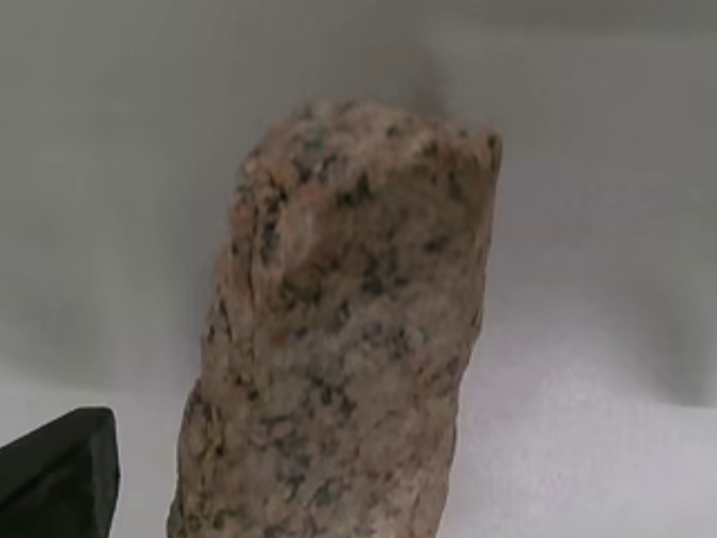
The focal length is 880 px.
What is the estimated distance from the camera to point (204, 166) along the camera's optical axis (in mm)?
109

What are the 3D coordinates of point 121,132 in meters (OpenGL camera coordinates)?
(-0.029, 0.017, -0.108)

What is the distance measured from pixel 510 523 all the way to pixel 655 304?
0.037 meters

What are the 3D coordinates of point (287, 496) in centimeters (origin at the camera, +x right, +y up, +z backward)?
(-0.7, -2.2, -8.4)

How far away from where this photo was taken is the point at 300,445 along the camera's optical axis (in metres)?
0.082

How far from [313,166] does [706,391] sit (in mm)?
69

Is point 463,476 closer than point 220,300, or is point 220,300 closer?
point 220,300

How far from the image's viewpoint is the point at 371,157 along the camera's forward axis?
0.075m

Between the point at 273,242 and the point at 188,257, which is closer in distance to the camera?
the point at 273,242

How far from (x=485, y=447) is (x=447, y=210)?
0.173ft

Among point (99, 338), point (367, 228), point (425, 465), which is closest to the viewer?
point (367, 228)

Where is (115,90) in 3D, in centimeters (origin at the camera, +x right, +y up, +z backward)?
(-2.9, 2.1, -10.7)

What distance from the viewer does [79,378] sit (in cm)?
11.9

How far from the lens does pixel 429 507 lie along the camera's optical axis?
103 millimetres

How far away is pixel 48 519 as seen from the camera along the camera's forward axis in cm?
8.5

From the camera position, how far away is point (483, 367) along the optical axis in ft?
0.385

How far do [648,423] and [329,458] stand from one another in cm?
5.4

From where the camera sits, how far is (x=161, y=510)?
0.126 m

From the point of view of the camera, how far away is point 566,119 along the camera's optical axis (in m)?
0.106

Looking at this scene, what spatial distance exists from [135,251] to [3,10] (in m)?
0.033

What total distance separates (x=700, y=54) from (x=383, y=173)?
50 millimetres

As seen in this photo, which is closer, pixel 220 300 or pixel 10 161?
pixel 220 300

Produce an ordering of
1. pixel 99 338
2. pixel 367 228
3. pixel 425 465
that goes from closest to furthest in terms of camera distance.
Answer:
pixel 367 228 < pixel 425 465 < pixel 99 338
